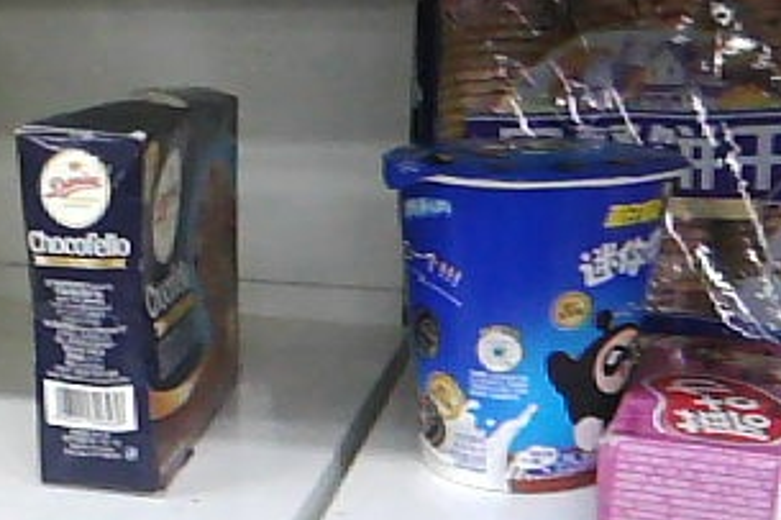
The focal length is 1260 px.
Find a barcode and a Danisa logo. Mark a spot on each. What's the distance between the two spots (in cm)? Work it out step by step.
Barcode: pixel (85, 408), depth ≈ 41.6 cm
Danisa logo: pixel (72, 185), depth ≈ 39.2 cm
Difference in the image plane ≈ 6.8 cm
Depth difference = 41.6 - 39.2 = 2.4 cm
Straight-line distance = sqrt(difference in the image plane^2 + depth difference^2) = sqrt(6.8^2 + 2.4^2) = 7.2 cm
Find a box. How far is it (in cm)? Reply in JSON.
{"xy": [761, 454], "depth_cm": 36.0}
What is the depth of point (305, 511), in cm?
42.3
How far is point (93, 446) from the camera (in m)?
0.42
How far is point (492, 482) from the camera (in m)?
0.43
